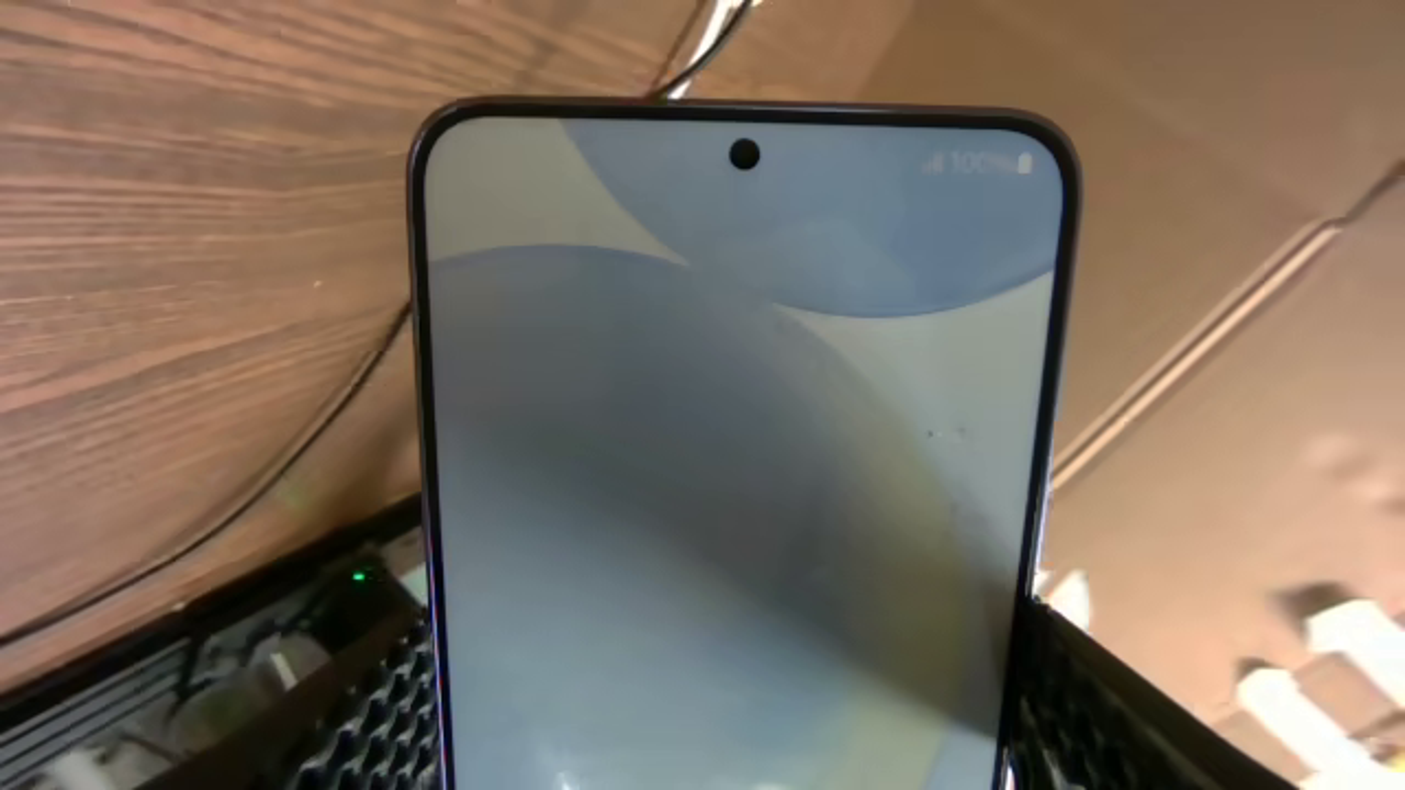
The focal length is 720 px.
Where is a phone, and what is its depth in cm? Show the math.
Pixel: (743, 288)
Edges: (422, 444), (1048, 444)
Size in the image = 1048 - 422 = 626 px
True size ≈ 7.3 cm
Distance = focal length × true size / size in the image = 720 × 7.3 / 626 = 8.4 cm
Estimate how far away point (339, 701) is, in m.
0.068
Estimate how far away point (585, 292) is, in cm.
8.0
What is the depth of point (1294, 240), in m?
0.651
